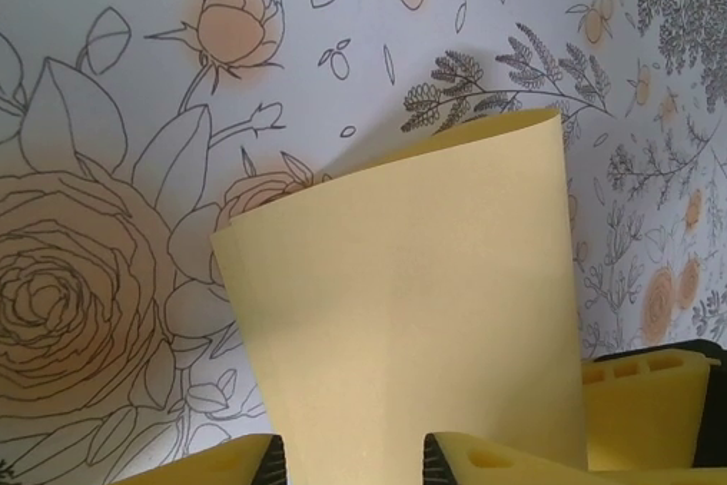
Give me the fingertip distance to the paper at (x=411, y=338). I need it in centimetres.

4.1 cm

